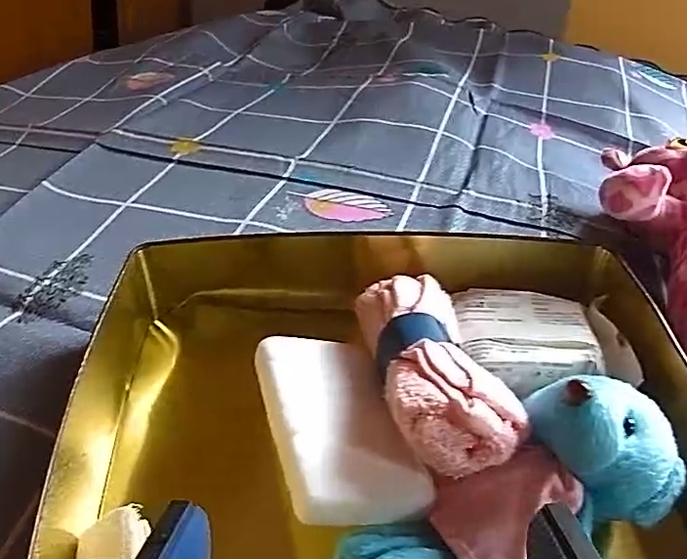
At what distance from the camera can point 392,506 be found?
21.3 centimetres

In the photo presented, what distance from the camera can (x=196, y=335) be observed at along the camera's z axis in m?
0.335

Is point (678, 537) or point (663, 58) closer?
point (678, 537)

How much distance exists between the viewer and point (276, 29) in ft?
2.779

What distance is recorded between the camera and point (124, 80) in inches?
26.49

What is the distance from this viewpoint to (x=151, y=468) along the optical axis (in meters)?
0.261

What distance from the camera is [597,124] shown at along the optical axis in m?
0.642

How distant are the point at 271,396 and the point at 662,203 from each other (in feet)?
0.853

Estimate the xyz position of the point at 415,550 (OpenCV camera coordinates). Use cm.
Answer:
(2.6, 9.8, 20.2)

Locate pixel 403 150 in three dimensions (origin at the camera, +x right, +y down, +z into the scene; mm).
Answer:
(53, -117, 532)

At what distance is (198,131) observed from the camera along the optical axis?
0.556m

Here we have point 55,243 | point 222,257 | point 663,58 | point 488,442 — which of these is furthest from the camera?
point 663,58

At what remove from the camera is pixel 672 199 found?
0.376 metres

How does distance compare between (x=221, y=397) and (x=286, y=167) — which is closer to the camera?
(x=221, y=397)

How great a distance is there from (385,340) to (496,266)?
0.339ft

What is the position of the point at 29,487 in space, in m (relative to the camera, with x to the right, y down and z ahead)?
(-0.151, 0.094, 0.246)

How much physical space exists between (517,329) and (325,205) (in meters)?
0.203

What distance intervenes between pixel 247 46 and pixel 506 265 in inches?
23.57

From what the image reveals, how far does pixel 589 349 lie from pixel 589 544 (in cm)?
21.5

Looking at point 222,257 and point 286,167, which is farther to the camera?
point 286,167

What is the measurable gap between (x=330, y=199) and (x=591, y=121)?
376 mm

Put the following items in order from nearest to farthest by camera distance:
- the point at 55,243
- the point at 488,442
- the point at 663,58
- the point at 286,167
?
the point at 488,442, the point at 55,243, the point at 286,167, the point at 663,58

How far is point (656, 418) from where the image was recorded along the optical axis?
0.220 meters
